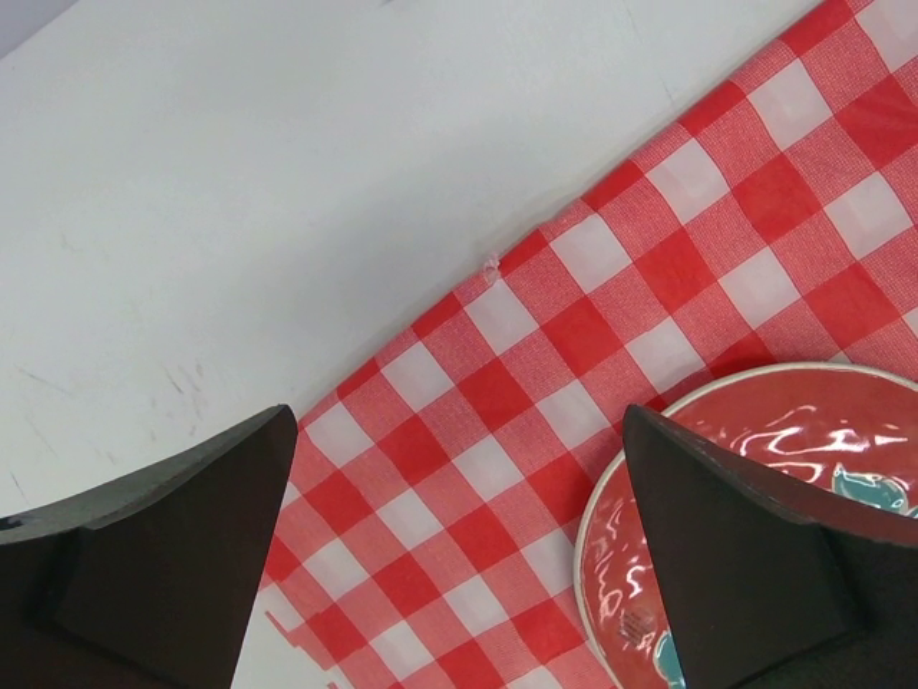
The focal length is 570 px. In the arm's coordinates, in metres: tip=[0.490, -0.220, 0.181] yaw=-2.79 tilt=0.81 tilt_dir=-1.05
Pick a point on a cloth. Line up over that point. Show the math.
Cloth: at (753, 240)
Going straight down, the gripper lands at: (510, 359)
Gap right in the image ≈ 0.118 m
Gap up in the image ≈ 0.060 m
Image right, in the arm's axes = (cos(yaw), sin(yaw)) = (cos(-2.79), sin(-2.79)) = (-0.939, -0.344)
Image up, in the arm's axes = (-sin(yaw), cos(yaw)) = (0.344, -0.939)
Move = gap right * image right + gap up * image up = 0.118 * (-0.939, -0.344) + 0.060 * (0.344, -0.939) = (-0.090, -0.097) m
Target = tip + move = (0.490, -0.220) + (-0.090, -0.097) = (0.400, -0.317) m
Distance to move = sqrt((-0.090)^2 + (-0.097)^2) = 0.132 m
Lined up already (within 0.02 m)? 0.132 >= 0.02, so no
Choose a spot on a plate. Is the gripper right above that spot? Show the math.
Plate: at (834, 424)
Going straight down, the gripper lands at: (510, 359)
Gap right in the image ≈ 0.157 m
Gap up in the image ≈ -0.029 m
Image right, in the arm's axes = (cos(yaw), sin(yaw)) = (cos(-2.79), sin(-2.79)) = (-0.939, -0.344)
Image up, in the arm's axes = (-sin(yaw), cos(yaw)) = (0.344, -0.939)
Move = gap right * image right + gap up * image up = 0.157 * (-0.939, -0.344) + (-0.029) * (0.344, -0.939) = (-0.157, -0.027) m
Target = tip + move = (0.490, -0.220) + (-0.157, -0.027) = (0.333, -0.247) m
Distance to move = sqrt((-0.157)^2 + (-0.027)^2) = 0.159 m
Lined up (within 0.02 m)? 0.159 >= 0.02, so no
